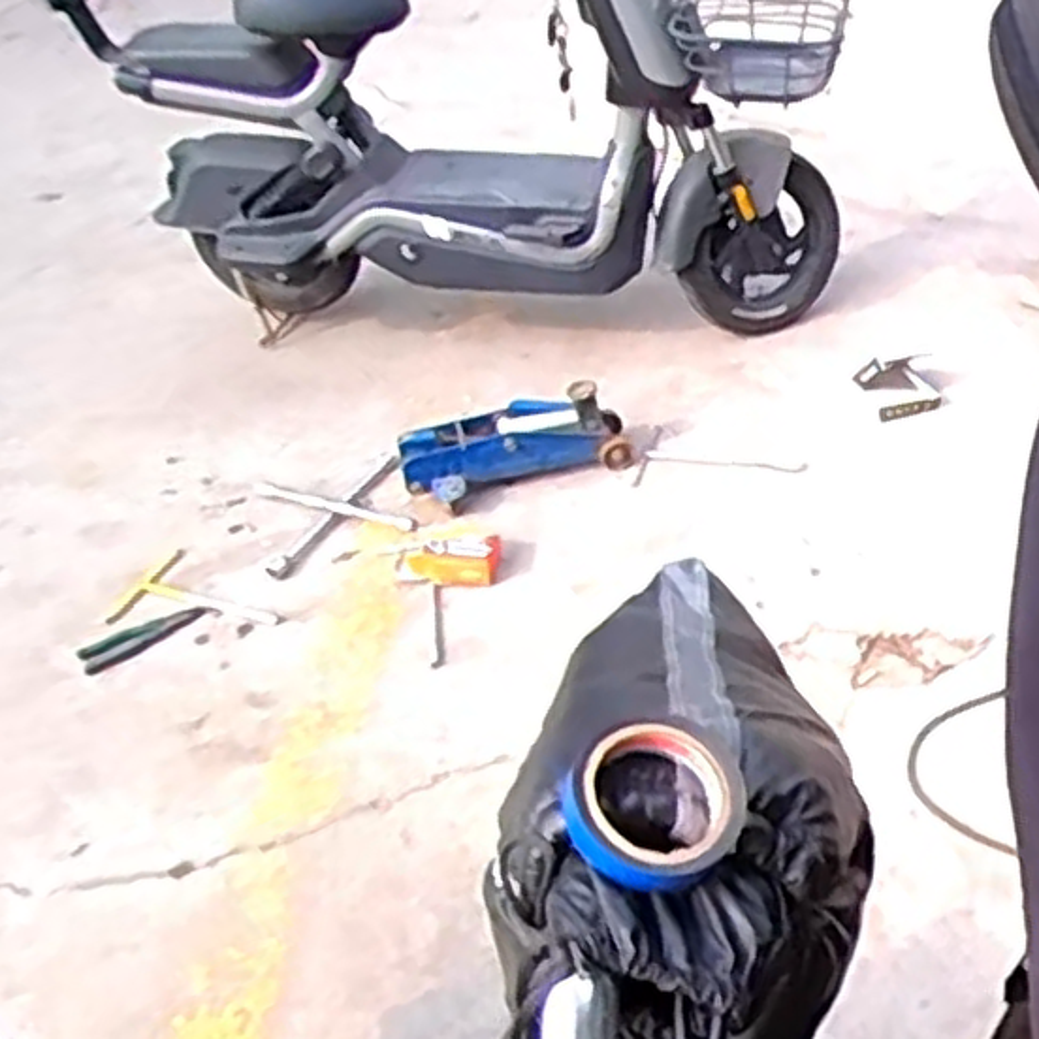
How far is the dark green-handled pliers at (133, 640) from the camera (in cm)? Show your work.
Opposite edges: (82, 664), (204, 607)
Real span across the view ~ 20.3 cm
Apparent span = sqrt((204 - 82)**2 + (664 - 607)**2) = 135 px
Focal length ~ 1150 px
Depth = focal length * real span / apparent span = 1150 * 20.3 / 135 = 172.9 cm
